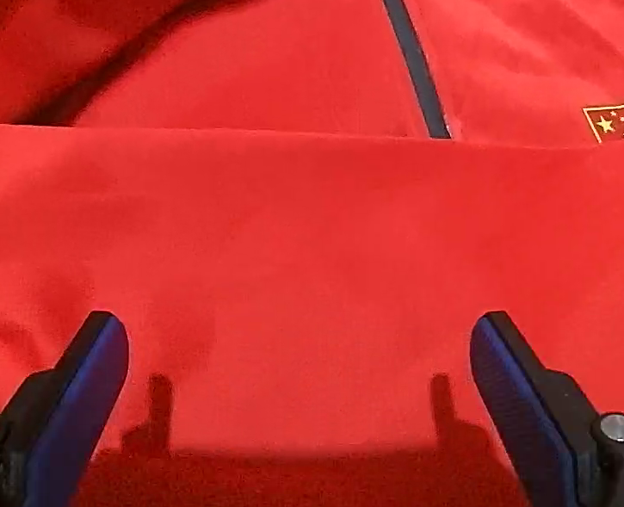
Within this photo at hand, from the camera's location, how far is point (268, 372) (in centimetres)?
16.0

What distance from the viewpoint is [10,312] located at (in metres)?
0.163

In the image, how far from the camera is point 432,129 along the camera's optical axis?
0.206 metres

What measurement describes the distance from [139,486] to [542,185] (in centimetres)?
18.2

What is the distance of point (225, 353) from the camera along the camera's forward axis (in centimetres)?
16.1

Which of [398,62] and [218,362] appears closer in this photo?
[218,362]

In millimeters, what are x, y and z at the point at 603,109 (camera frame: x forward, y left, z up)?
(221, -142, 65)

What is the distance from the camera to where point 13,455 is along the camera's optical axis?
0.225ft

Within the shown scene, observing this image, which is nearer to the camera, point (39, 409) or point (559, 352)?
point (39, 409)

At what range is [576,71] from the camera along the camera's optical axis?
23.0 cm

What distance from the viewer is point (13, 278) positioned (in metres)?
0.165

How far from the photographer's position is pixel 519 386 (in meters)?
0.092

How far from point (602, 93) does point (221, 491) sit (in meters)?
0.240

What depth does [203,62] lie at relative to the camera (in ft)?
0.671

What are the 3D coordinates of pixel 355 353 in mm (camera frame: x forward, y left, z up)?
(164, -14, -32)

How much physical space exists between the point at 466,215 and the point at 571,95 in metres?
0.097

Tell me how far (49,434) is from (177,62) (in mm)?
168

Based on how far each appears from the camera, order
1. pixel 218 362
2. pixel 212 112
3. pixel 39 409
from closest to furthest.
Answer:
pixel 39 409, pixel 218 362, pixel 212 112

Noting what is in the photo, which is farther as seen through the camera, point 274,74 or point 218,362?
point 274,74

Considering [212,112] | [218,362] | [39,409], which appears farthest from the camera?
[212,112]

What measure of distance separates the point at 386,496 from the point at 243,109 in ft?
0.484

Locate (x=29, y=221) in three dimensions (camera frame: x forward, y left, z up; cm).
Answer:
(17.2, 10.2, 0.9)

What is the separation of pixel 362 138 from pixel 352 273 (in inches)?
2.17
